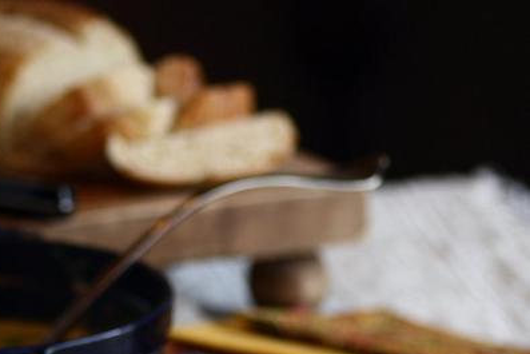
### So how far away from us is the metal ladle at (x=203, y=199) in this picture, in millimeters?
Estimated at 1189 mm.

